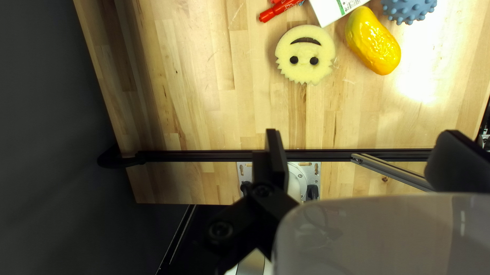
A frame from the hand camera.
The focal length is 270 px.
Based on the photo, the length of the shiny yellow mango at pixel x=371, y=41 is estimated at 11.4 centimeters.
